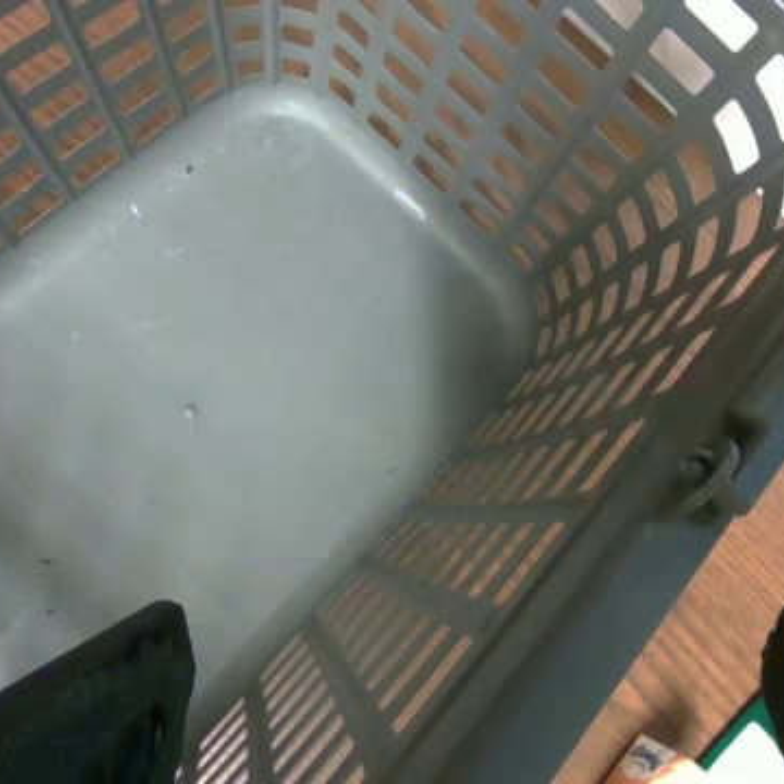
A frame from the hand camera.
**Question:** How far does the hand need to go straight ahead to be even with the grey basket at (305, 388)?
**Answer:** Something like 10.6 in.

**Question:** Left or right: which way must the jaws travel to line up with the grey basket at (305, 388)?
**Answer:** The grey basket at (305, 388)? left.

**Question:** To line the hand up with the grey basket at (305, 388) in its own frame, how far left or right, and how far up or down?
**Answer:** Move 3.5 in to the left and 3.6 in down.

